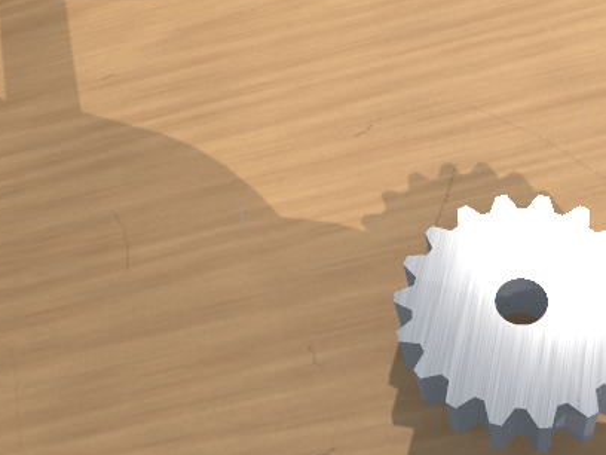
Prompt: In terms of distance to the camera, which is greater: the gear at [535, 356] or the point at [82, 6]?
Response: The point at [82, 6].

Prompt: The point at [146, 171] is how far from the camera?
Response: About 6.5 inches.

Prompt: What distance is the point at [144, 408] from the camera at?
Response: About 5.3 inches.

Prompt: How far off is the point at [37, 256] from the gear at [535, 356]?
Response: About 4.0 inches.

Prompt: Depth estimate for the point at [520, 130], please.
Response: About 5.8 inches.

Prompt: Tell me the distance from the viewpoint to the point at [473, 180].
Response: About 5.7 inches.

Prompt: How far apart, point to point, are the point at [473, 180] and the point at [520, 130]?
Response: About 0.6 inches.

